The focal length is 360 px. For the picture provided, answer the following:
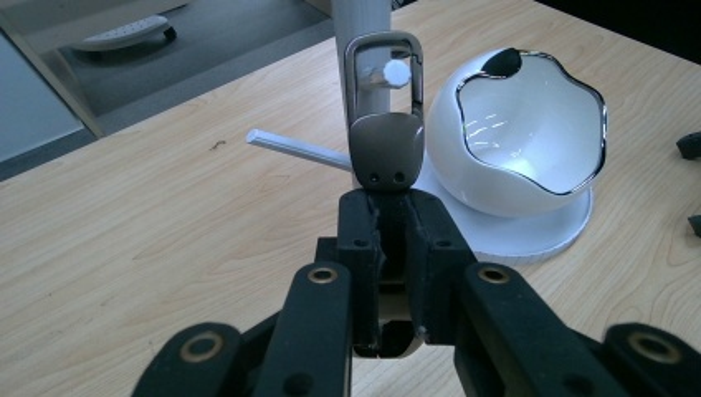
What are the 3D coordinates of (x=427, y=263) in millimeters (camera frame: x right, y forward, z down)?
(17, 80, 14)

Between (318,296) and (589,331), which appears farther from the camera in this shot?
(589,331)

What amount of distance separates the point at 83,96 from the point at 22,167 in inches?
14.10

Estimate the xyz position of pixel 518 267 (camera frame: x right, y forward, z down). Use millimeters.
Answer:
(135, 288, 55)

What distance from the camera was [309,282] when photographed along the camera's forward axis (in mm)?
72

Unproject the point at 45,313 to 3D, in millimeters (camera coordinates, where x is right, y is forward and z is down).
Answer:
(-245, 286, 92)

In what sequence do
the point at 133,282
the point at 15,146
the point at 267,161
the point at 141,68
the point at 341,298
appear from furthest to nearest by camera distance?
1. the point at 141,68
2. the point at 15,146
3. the point at 267,161
4. the point at 133,282
5. the point at 341,298

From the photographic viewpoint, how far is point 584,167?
26.7 centimetres

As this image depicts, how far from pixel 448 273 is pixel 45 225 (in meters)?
0.41

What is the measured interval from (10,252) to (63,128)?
1.17 metres

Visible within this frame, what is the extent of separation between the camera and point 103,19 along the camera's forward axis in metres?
1.15

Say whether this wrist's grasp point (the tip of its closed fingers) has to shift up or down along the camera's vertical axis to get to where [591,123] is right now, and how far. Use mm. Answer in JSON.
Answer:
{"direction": "up", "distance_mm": 67}

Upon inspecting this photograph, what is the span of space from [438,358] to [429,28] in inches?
17.60

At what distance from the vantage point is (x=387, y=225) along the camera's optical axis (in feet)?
0.34

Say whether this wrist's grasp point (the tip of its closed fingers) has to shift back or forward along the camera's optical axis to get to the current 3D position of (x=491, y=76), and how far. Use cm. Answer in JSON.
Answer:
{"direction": "forward", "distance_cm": 14.2}

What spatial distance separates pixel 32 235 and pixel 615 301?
0.50 m

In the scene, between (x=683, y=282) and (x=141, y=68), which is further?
(x=141, y=68)

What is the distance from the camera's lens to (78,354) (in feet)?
0.87

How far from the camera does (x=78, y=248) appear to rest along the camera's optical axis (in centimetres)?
32.1

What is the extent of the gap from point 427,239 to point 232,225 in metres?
0.27

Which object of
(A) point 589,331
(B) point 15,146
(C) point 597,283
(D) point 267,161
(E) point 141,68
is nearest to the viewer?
(A) point 589,331

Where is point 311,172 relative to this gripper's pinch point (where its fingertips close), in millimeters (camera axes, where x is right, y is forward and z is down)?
(-49, 247, -33)

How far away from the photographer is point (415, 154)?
0.11 metres

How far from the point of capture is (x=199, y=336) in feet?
0.20

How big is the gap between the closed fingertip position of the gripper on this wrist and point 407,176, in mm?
17

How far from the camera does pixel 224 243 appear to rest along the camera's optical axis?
316 mm

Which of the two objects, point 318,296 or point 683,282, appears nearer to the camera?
point 318,296
